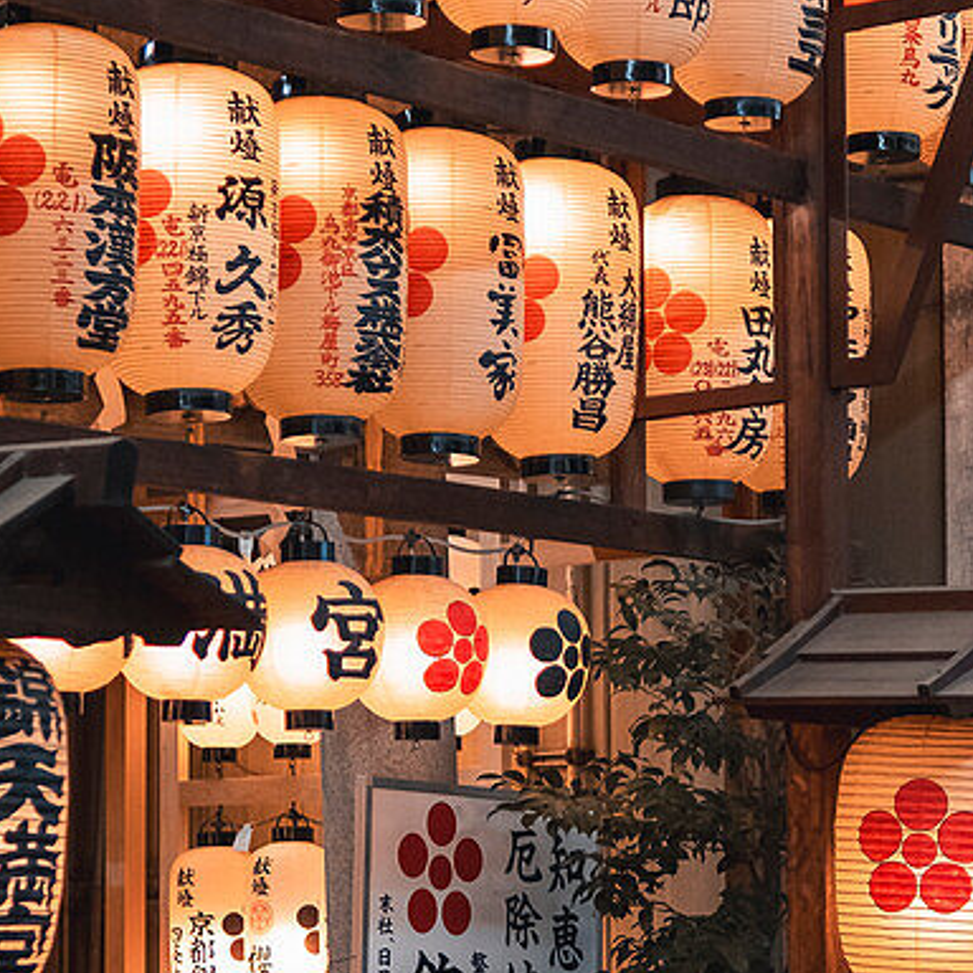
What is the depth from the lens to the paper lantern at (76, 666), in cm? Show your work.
Opposite edges: (13, 647), (125, 647)
Actual size parallel to the image plane ≈ 37.9 cm
Size in the image = 125 − 13 = 112 px
Focal length ≈ 2970 px
Depth = focal length × actual size / size in the image = 2970 × 37.9 / 112 = 1005.0 cm
